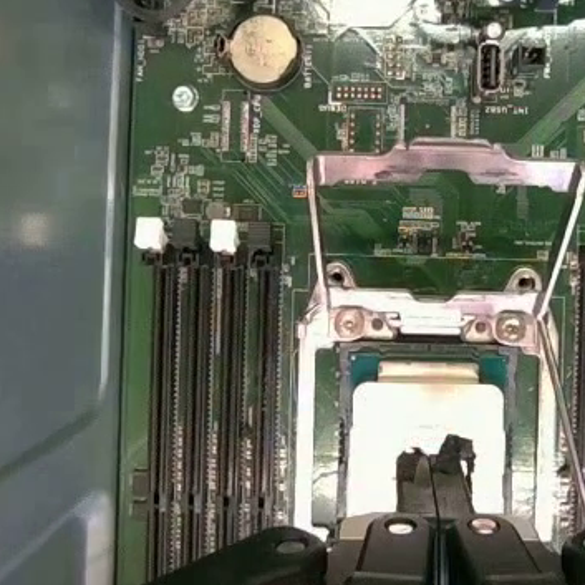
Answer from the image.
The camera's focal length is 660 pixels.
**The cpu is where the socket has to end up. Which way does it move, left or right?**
Right

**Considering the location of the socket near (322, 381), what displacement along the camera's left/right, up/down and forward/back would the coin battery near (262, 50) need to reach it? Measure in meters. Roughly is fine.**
0.02m to the right, then 0.10m down, then 0.00m forward

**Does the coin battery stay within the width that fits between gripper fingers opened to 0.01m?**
No

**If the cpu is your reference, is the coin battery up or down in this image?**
Up

